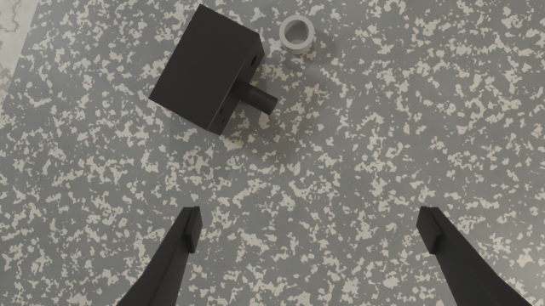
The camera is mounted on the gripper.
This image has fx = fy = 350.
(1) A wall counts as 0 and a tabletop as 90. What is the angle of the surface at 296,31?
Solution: 88 deg
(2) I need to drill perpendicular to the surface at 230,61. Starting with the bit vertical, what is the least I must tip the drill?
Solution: 0 deg
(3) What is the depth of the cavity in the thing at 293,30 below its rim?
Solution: 14 mm
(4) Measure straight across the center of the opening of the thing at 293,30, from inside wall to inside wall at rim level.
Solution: 22 mm
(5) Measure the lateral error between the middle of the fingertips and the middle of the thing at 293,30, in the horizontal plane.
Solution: 138 mm
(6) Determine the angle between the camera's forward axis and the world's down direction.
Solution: 4 deg
